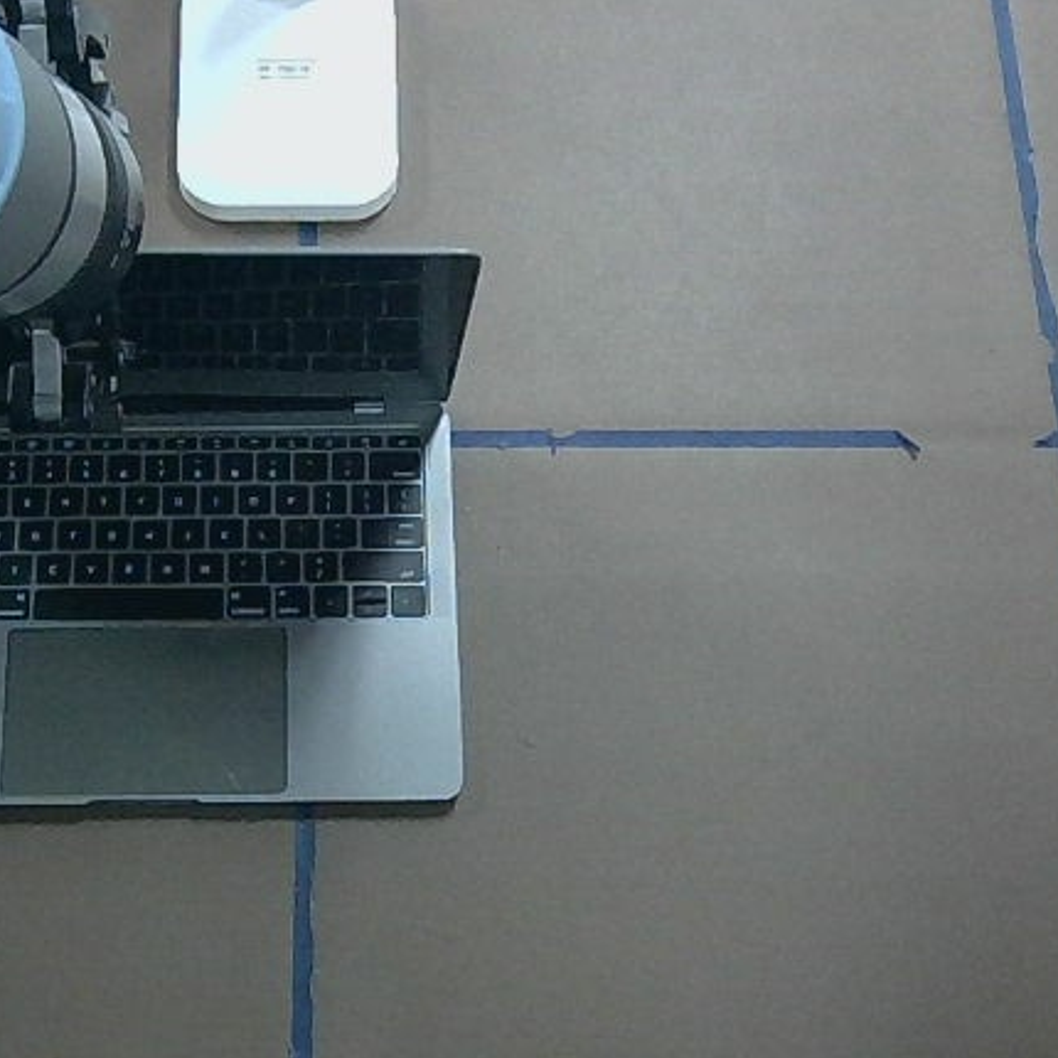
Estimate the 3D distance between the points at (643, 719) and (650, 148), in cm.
34.0
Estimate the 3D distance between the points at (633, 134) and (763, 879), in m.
0.429
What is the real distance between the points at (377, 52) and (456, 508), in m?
0.276
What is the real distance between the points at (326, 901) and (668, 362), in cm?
34.3
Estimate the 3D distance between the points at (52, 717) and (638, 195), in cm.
43.1
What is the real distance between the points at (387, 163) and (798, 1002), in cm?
49.0
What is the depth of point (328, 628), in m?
0.854
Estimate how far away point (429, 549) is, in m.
0.865
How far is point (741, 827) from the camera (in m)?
0.824
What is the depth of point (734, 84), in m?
0.979
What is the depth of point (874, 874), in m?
0.821
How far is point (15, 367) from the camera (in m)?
0.565
